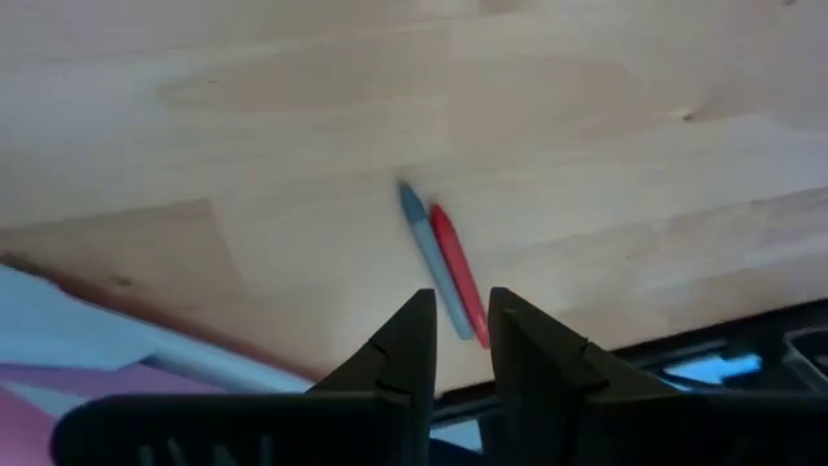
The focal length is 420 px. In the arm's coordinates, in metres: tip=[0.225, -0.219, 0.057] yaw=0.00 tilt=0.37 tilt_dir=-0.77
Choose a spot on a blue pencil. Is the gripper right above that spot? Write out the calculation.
Blue pencil: at (412, 205)
Going straight down, the gripper lands at: (398, 193)
Error right in the image ≈ 0.005 m
Error up in the image ≈ -0.005 m
Image right, in the arm's axes = (cos(yaw), sin(yaw)) = (cos(0.00), sin(0.00)) = (1.000, 0.000)
Image up, in the arm's axes = (-sin(yaw), cos(yaw)) = (0.000, 1.000)
Move = error right · image right + error up · image up = 0.005 · (1.000, 0.000) + (-0.005) · (0.000, 1.000) = (0.005, -0.005) m
Goal = tip + move = (0.225, -0.219) + (0.005, -0.005) = (0.230, -0.224) m
Distance to move = √(0.005² + (-0.005)²) = 0.007 m
Lined up (within 0.02 m)? 0.007 < 0.02, so yes
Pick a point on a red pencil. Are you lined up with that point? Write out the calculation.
Red pencil: at (441, 221)
Going straight down, the gripper lands at: (398, 193)
Error right in the image ≈ 0.017 m
Error up in the image ≈ -0.013 m
Image right, in the arm's axes = (cos(yaw), sin(yaw)) = (cos(0.00), sin(0.00)) = (1.000, 0.000)
Image up, in the arm's axes = (-sin(yaw), cos(yaw)) = (0.000, 1.000)
Move = error right · image right + error up · image up = 0.017 · (1.000, 0.000) + (-0.013) · (0.000, 1.000) = (0.017, -0.013) m
Goal = tip + move = (0.225, -0.219) + (0.017, -0.013) = (0.242, -0.232) m
Distance to move = √(0.017² + (-0.013)²) = 0.021 m
Lined up (within 0.02 m)? 0.021 ≥ 0.02, so no
